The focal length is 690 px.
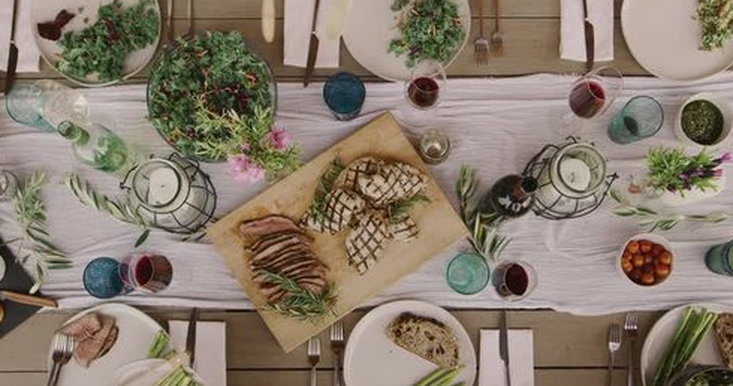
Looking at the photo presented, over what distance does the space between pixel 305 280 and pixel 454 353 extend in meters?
0.45

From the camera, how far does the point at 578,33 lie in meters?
2.01

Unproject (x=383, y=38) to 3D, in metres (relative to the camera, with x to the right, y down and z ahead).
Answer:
(0.05, -0.44, 2.00)

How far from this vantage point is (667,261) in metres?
1.88

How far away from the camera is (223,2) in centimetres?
203

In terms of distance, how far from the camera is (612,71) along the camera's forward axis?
1.98m

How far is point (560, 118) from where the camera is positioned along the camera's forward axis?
1992mm

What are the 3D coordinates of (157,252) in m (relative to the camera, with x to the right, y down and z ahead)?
(-0.58, 0.17, 1.97)

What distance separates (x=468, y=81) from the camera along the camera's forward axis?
201cm

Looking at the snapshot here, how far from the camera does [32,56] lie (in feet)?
6.62

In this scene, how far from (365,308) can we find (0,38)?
129 cm

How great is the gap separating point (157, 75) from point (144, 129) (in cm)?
19

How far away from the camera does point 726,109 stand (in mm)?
1913

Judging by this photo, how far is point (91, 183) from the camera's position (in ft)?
6.52

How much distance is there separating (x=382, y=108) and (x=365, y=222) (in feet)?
1.14

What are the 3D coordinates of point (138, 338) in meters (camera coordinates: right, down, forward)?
(-0.63, 0.40, 1.94)

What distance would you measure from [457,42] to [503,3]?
0.22 m

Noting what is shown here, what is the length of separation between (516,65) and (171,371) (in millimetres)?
1280
